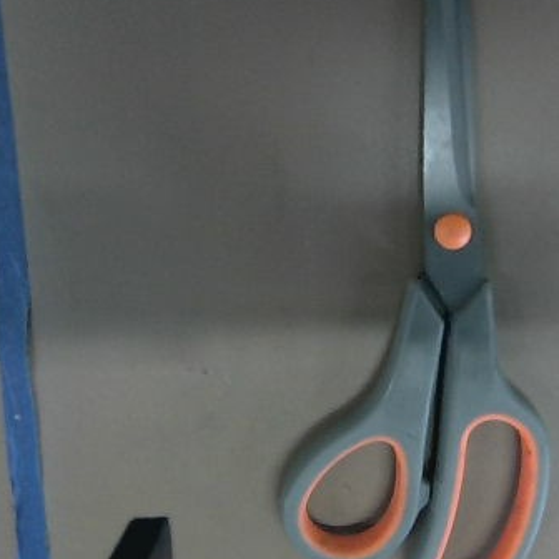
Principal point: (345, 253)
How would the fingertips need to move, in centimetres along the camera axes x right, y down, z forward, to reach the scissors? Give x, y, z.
(1.7, -1.9, 6.5)
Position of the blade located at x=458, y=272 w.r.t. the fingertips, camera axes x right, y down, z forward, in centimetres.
(2.0, -5.3, 5.4)
